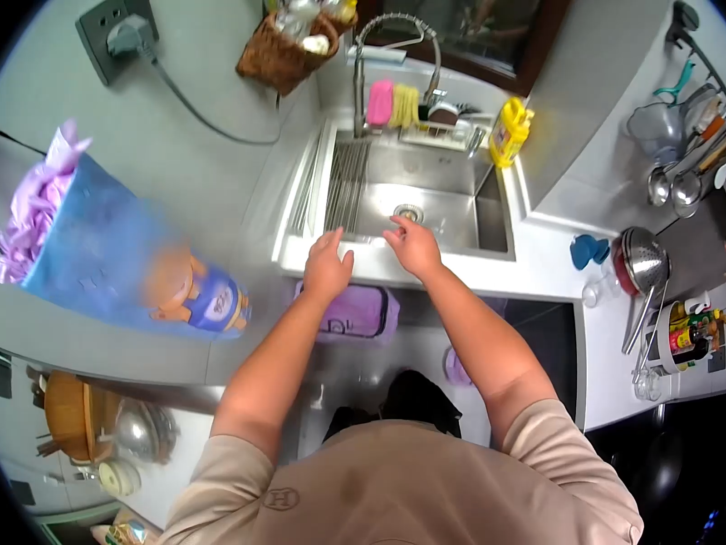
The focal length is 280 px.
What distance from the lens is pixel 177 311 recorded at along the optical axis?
0.201 metres

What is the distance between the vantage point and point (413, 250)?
1.463ft

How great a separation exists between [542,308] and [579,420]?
48.2 cm

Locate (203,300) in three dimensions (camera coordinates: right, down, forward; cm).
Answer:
(-15.2, 2.7, 23.4)

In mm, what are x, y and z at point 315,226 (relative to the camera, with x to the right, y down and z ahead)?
(-123, -118, 712)

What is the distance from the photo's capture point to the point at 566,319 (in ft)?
2.337

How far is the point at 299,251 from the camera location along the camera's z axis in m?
0.692

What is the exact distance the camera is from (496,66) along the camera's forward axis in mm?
634

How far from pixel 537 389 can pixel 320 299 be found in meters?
0.329

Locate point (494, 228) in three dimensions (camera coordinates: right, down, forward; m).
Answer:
(0.409, -0.138, 0.798)

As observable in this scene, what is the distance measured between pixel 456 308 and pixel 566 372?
0.627 m

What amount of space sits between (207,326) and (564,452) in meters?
0.373

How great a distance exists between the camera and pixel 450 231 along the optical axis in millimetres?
1122

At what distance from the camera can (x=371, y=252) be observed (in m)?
0.722

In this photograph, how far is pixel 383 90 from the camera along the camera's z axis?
0.633 metres

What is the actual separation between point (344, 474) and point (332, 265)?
318 millimetres

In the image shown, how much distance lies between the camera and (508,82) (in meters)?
0.640
